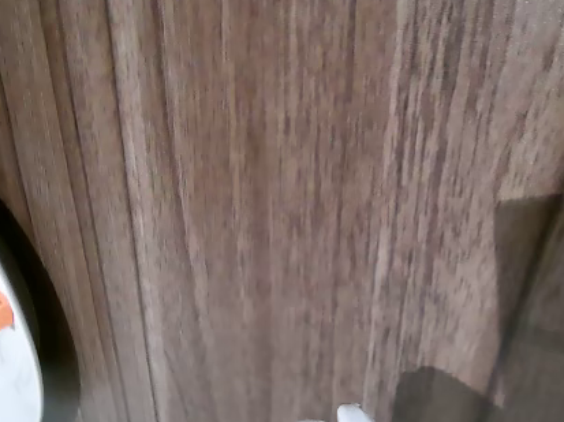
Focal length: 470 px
> Tell me the distance from the viewpoint to the spot at (426, 111).
It's about 11 cm away.
> Can you tell how far the spot at (434, 119) is from the camera?
Its depth is about 11 cm.
> What's the range from the camera to the spot at (242, 313)?
17 cm.
> Give me the direct distance from the spot at (33, 115) to the spot at (434, 119).
Approximately 19 cm.
